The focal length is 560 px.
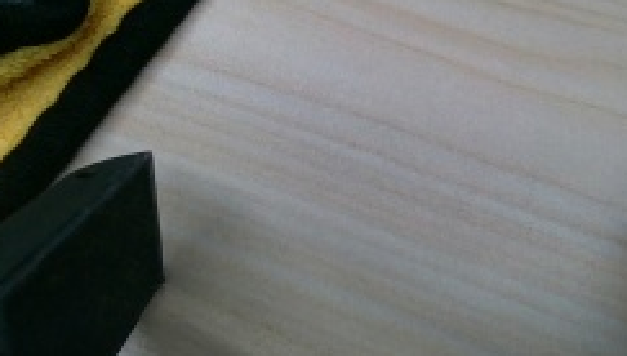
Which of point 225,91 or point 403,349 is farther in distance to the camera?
point 225,91

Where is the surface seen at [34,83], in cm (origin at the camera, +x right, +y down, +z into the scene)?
(-5.8, -2.0, 12.1)

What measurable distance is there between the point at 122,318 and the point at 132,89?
0.06 m

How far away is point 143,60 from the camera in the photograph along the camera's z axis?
4.84 inches

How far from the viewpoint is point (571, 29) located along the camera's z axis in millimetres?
117

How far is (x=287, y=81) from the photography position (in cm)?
11.8

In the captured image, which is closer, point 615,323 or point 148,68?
point 615,323

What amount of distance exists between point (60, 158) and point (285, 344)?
58 millimetres

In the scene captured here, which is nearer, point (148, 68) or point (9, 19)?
point (9, 19)

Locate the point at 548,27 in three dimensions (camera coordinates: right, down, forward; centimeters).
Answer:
(5.2, -3.3, 11.8)

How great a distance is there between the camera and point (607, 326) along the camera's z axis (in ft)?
0.31

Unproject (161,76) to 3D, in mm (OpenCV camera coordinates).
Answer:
(-32, -22, 121)

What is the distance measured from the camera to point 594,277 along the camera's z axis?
0.318ft

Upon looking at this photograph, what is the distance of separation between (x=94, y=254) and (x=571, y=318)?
7.6cm

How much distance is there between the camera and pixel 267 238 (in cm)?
10.5

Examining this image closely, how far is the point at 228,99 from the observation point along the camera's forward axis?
11.8 centimetres

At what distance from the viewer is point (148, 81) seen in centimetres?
12.1

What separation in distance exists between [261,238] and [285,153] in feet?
0.06

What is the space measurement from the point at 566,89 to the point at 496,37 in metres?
0.02

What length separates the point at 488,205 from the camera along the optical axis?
0.10m

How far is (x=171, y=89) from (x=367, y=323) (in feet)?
0.20
